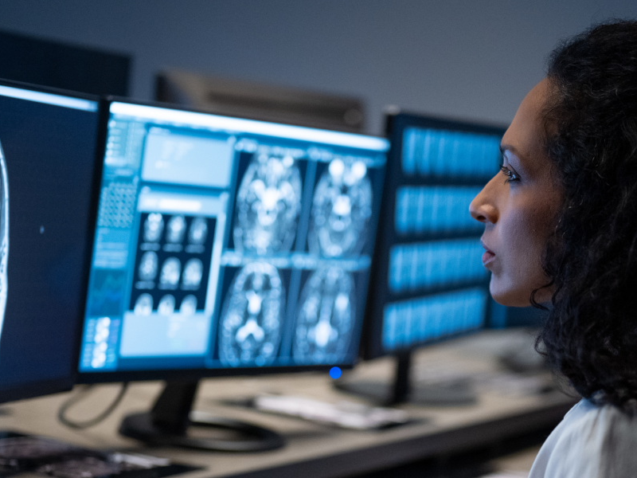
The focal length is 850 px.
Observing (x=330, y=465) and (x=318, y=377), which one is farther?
(x=318, y=377)

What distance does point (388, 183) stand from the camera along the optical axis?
1.58 meters

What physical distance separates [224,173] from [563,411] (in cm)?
107

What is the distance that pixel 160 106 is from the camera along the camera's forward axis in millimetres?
1204

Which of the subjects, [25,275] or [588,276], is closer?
[588,276]

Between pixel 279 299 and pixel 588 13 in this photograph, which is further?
pixel 588 13

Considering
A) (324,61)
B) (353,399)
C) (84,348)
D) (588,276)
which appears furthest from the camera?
(324,61)

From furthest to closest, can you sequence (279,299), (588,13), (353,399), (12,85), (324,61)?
(324,61)
(588,13)
(353,399)
(279,299)
(12,85)

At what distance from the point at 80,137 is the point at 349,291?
61 centimetres

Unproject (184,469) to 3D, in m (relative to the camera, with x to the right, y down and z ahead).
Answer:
(-0.18, 0.31, 1.17)

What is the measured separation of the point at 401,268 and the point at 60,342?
733 millimetres

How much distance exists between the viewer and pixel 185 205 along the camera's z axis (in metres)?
1.26

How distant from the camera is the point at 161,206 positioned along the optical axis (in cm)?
123

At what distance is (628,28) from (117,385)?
1248 mm

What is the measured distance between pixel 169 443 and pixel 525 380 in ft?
3.41

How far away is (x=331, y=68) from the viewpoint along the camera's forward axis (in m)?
3.48

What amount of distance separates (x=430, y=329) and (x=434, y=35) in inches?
70.2

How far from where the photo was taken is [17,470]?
3.57 ft

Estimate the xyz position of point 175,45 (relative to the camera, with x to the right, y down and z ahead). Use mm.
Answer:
(-580, -789, 3479)

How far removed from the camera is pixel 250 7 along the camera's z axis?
11.5 feet

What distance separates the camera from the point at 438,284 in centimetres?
180

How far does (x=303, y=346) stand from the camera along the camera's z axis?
1479 mm

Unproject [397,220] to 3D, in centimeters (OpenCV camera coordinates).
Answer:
(15, -4, 163)
